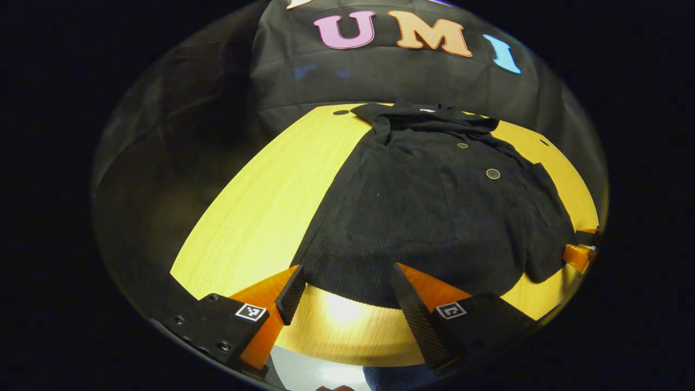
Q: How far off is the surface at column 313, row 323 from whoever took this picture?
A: 0.104 m.
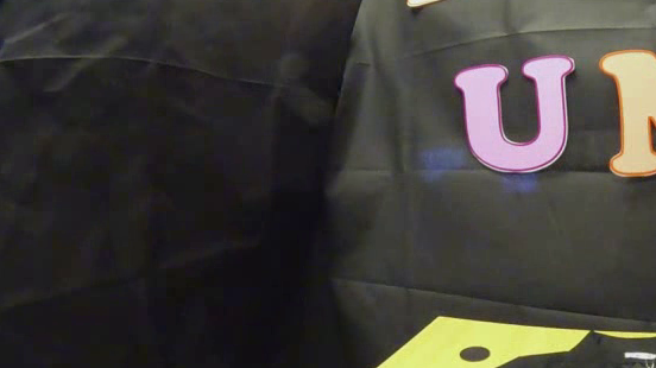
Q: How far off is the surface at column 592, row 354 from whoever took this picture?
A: 0.394 m.
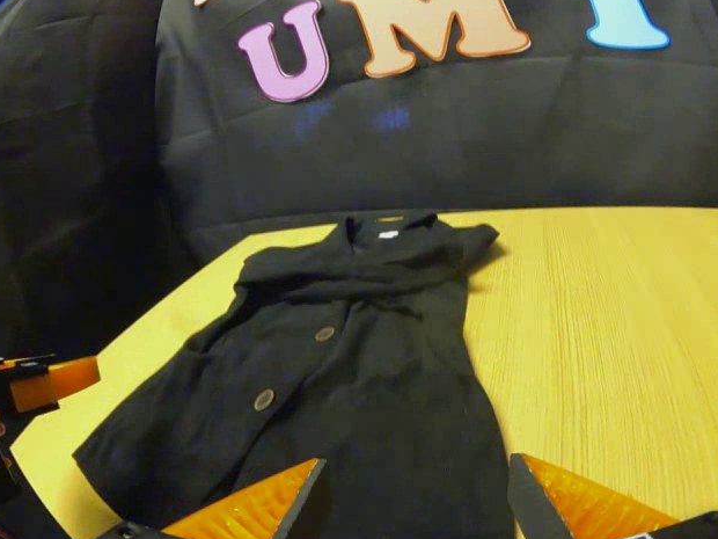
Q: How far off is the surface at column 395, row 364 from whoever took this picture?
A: 0.304 m.
